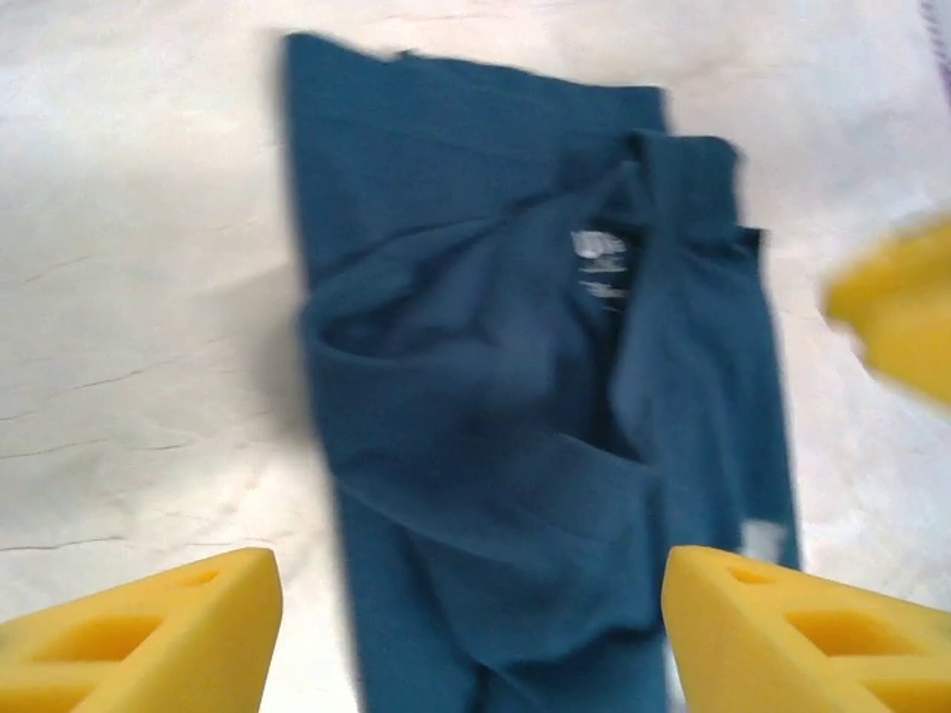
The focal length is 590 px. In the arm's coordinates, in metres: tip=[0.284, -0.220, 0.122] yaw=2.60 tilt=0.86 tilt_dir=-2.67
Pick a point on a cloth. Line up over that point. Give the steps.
Cloth: at (507, 446)
Spot straight below the gripper: (297, 543)
Offset right in the image ≈ 0.063 m
Offset up in the image ≈ 0.030 m
Image right, in the arm's axes = (cos(yaw), sin(yaw)) = (cos(2.60), sin(2.60)) = (-0.857, 0.516)
Image up, in the arm's axes = (-sin(yaw), cos(yaw)) = (-0.516, -0.857)
Move = offset right · image right + offset up · image up = 0.063 · (-0.857, 0.516) + 0.030 · (-0.516, -0.857) = (-0.069, 0.007) m
Goal = tip + move = (0.284, -0.220) + (-0.069, 0.007) = (0.215, -0.213) m
Distance to move = √((-0.069)² + 0.007²) = 0.069 m
Lined up to begin with (within 0.02 m)? 0.069 ≥ 0.02, so no
